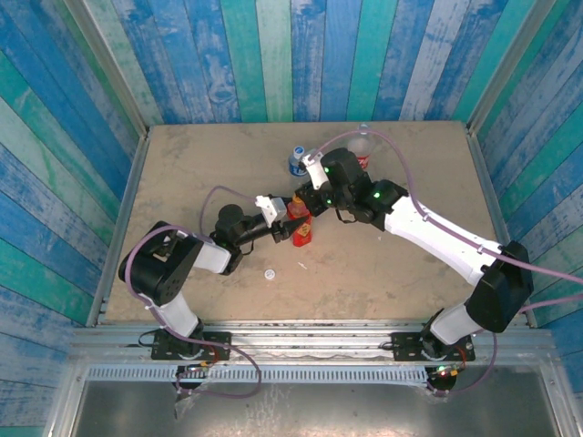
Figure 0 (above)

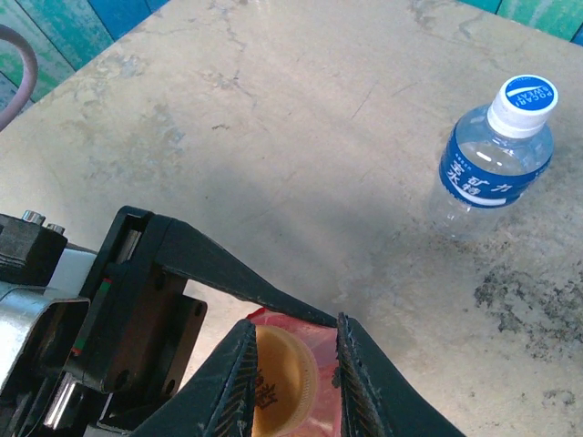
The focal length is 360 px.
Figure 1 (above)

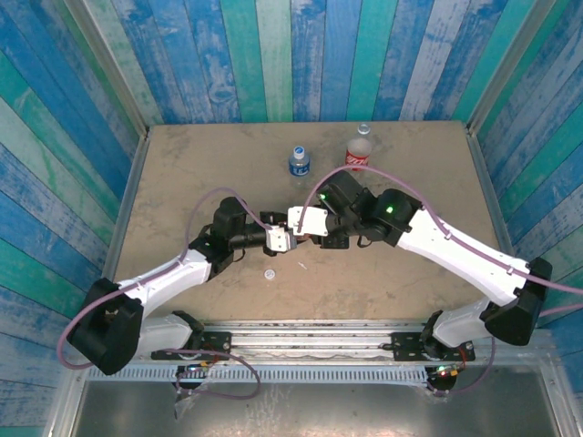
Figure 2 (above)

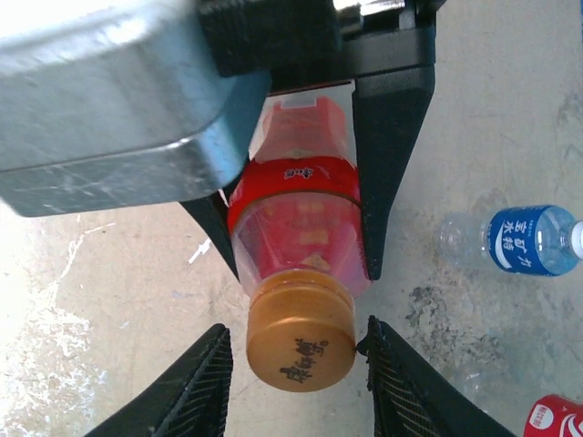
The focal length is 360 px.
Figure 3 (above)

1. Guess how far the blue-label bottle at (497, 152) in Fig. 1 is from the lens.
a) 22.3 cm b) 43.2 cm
a
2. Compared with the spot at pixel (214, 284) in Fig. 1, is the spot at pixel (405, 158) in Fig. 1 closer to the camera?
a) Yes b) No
b
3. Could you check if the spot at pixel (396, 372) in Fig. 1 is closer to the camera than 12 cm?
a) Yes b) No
a
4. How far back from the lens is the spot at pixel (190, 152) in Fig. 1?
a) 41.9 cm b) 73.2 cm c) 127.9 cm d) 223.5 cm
a
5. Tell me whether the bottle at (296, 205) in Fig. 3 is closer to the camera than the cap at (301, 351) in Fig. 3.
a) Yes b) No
b
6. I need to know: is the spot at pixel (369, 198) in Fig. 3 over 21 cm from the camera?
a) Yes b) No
b
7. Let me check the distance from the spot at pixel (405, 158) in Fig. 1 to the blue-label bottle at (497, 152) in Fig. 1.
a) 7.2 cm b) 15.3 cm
b
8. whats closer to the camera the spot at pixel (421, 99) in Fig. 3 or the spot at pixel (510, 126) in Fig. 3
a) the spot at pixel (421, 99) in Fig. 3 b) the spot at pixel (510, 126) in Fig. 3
a
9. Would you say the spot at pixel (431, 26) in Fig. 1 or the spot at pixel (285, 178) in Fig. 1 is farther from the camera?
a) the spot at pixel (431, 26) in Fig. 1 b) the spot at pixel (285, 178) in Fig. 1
a
